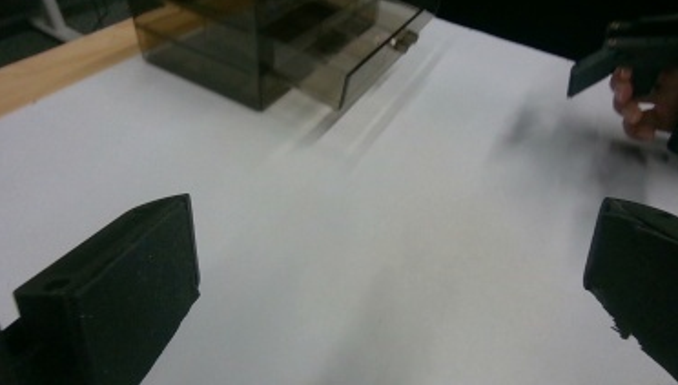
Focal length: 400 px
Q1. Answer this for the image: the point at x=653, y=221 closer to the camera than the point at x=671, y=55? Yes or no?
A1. Yes.

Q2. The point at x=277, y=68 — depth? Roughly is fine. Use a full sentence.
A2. Along the camera's viewing axis, the point at x=277, y=68 is 0.31 m out.

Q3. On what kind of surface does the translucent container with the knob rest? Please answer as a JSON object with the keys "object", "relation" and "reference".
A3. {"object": "translucent container", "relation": "on", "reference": "white tabletop"}

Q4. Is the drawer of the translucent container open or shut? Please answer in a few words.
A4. Open

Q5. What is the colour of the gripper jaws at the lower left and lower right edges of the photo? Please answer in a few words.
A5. Black

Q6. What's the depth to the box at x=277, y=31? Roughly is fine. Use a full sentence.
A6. Seen from the camera, the box at x=277, y=31 lies at a depth of 0.30 m.

